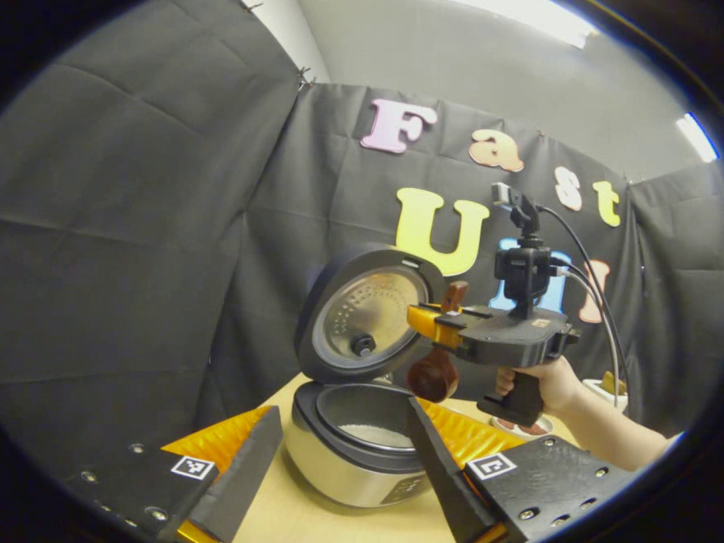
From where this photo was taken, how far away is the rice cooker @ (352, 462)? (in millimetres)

Estimated at 208 mm.

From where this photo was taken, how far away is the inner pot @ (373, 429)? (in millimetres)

Estimated at 386 mm.

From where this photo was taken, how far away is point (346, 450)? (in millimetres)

Estimated at 221 mm.

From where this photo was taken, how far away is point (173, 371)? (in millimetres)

Estimated at 529 mm.

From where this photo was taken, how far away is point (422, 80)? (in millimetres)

Estimated at 1827 mm.

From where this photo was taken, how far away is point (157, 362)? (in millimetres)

Estimated at 483 mm.

